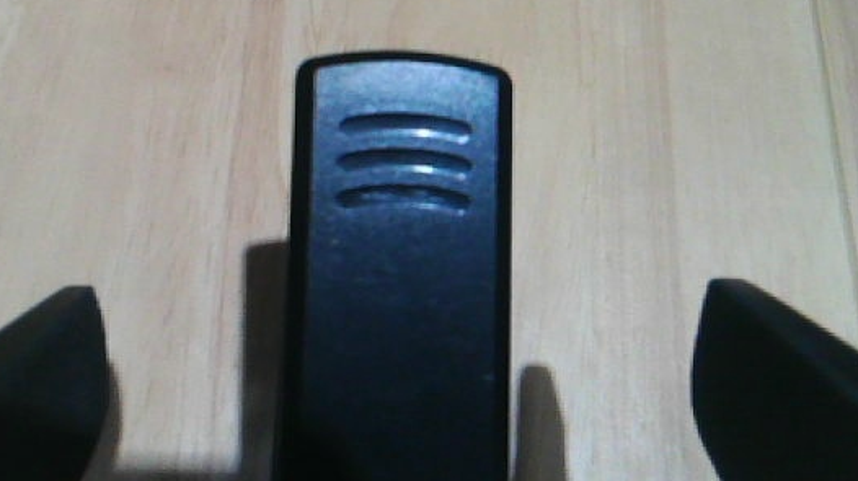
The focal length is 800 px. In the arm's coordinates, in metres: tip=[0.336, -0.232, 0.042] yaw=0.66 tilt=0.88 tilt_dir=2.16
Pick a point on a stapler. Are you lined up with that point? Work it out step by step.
Stapler: pixel (402, 304)
Spot straight below the gripper: (404, 339)
Gap right in the image ≈ -0.002 m
Gap up in the image ≈ 0.002 m
Image right, in the arm's axes = (cos(yaw), sin(yaw)) = (cos(0.66), sin(0.66)) = (0.790, 0.613)
Image up, in the arm's axes = (-sin(yaw), cos(yaw)) = (-0.613, 0.790)
Move = gap right × image right + gap up × image up = -0.002 × (0.790, 0.613) + 0.002 × (-0.613, 0.790) = (-0.003, 0.000) m
Target = tip + move = (0.336, -0.232) + (-0.003, 0.000) = (0.333, -0.232) m
Length of the move = √((-0.003)² + 0.000²) = 0.003 m
Lined up (within 0.02 m)? 0.003 < 0.02, so yes
